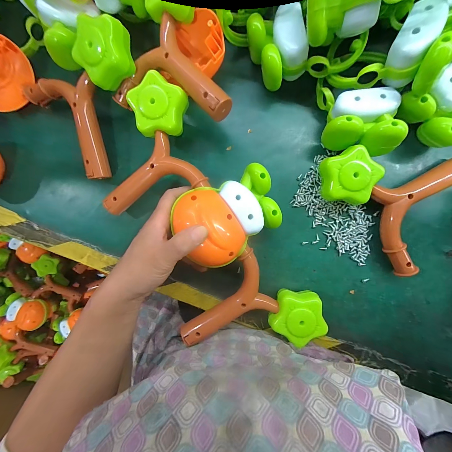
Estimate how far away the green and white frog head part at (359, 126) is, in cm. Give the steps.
Edge pixels: (322, 132), (408, 132)
Actual size ~ 10.2 cm
Size in pixels = 408 - 322 = 86 px
Focal length ~ 210 px
Depth = focal length * actual size / size in pixels = 210 * 10.2 / 86 = 24.9 cm
